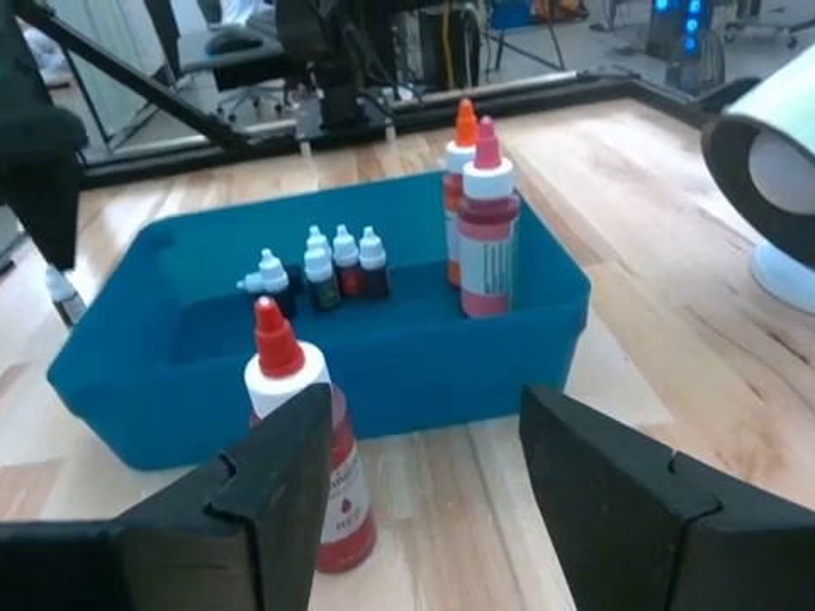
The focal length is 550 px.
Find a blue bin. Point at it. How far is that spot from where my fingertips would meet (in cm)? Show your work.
Where the fingertips would meet: pixel (427, 402), depth ≈ 10.9 cm
Blue bin: pixel (430, 367), depth ≈ 25.2 cm
Forward = object depth − fingertip depth = 25.2 − 10.9 = 14.3 cm
Right of the fingertips ≈ 1.5 cm
Down from the fingertips ≈ 0.9 cm
Straight-line distance = √(forward² + right² + down²) = √(14.3² + 1.5² + 0.9²) = 14.4 cm
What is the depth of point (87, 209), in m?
0.646
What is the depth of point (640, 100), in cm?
69.2
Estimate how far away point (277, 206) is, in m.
0.391
